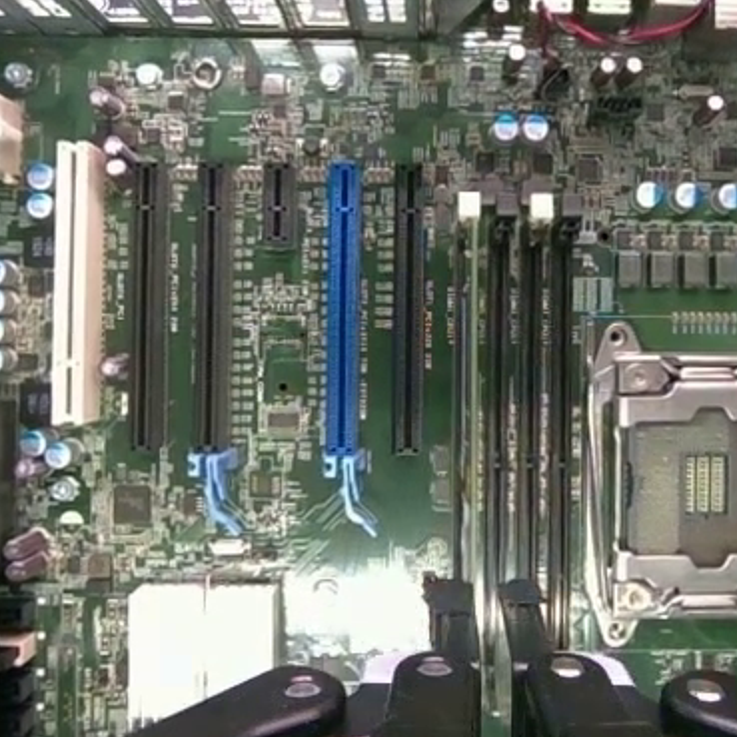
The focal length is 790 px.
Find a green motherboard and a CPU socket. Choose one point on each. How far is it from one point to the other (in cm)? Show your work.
Green motherboard: at (232, 544), depth ≈ 24.8 cm
CPU socket: at (708, 488), depth ≈ 25.1 cm
Gap across the image ≈ 15.2 cm
Depth gap = 25.1 − 24.8 = 0.3 cm
Total distance = √(gap across the image² + depth gap²) = √(15.2² + 0.3²) = 15.2 cm
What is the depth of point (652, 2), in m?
0.23
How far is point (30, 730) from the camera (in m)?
0.25
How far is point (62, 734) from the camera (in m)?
0.25
